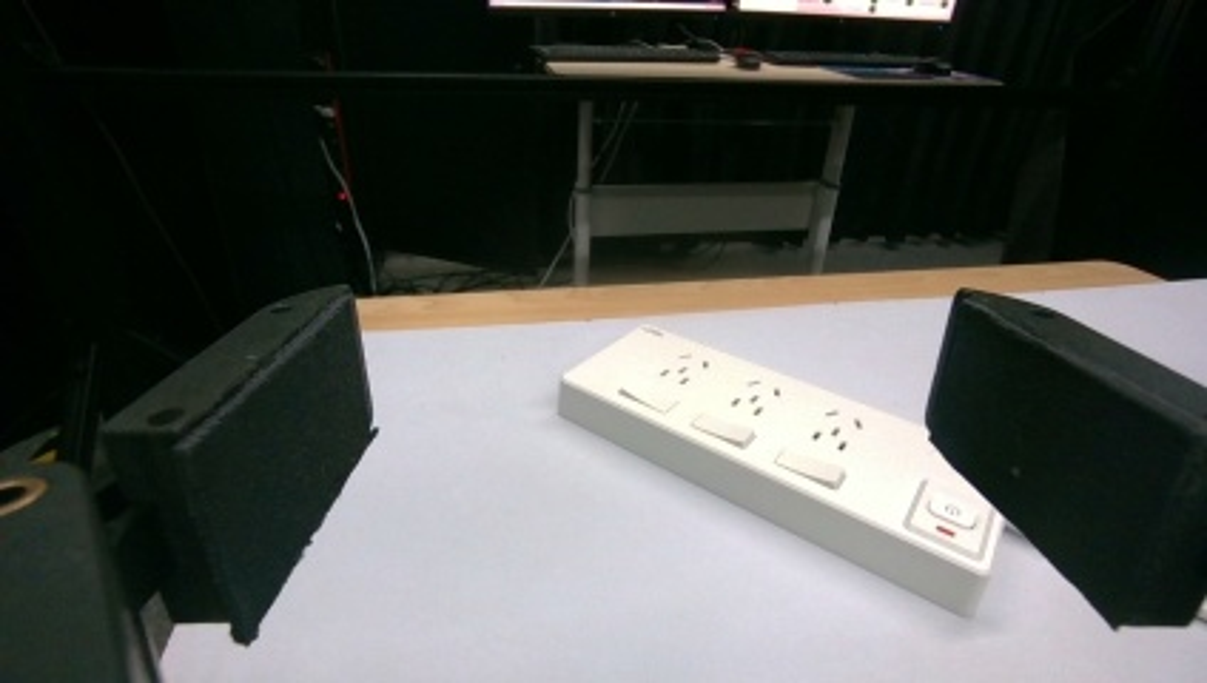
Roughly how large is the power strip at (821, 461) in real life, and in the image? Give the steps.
Physical size ≈ 21.2 cm
Endpoints: (600, 353), (993, 546)
Size in the image = √((993 - 600)² + (546 - 353)²) = 438 px
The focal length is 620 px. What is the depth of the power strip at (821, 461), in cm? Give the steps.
Depth = focal length · physical size / size in the image = 620 · 21.2 / 438 = 30.0 cm
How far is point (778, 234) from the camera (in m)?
2.438
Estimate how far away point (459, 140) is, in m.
1.899
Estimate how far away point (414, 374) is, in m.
0.382
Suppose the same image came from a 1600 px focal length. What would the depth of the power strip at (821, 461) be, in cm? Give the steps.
Depth = focal length · physical size / size in the image = 1600 · 21.2 / 438 = 77.4 cm
